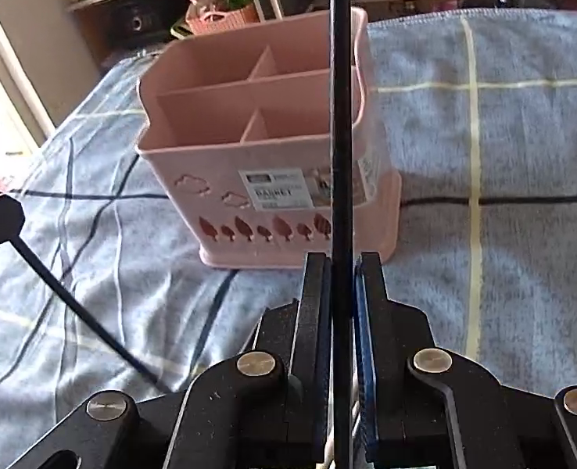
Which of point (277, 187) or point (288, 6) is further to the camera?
point (288, 6)

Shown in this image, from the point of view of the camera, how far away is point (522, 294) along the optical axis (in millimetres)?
258

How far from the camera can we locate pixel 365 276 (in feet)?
0.361

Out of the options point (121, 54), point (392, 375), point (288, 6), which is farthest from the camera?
point (121, 54)

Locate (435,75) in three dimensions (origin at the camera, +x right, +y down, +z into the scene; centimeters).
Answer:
(14.4, -15.5, 44.0)

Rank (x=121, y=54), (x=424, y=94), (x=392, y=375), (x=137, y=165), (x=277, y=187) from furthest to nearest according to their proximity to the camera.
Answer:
(x=121, y=54)
(x=137, y=165)
(x=424, y=94)
(x=277, y=187)
(x=392, y=375)

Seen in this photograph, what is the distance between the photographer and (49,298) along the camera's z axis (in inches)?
15.09

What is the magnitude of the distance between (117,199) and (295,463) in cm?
41.9

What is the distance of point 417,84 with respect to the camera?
0.437 m

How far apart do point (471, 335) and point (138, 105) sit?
1.625 feet

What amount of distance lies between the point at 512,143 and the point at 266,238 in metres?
0.205

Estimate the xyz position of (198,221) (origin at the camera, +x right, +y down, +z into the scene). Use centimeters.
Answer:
(-6.3, -0.8, 33.3)

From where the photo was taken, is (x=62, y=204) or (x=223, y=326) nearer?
(x=223, y=326)

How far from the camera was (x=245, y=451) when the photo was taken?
7.2cm

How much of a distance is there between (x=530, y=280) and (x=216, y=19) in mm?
1296

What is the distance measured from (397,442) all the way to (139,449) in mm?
41

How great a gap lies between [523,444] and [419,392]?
0.020 metres

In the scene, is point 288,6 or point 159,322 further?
point 288,6

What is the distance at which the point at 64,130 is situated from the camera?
1.989 ft

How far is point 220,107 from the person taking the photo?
0.301m

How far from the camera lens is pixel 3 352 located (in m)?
0.354

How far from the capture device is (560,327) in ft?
0.772

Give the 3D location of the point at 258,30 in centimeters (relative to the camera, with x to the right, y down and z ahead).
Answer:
(-2.2, -13.8, 30.7)
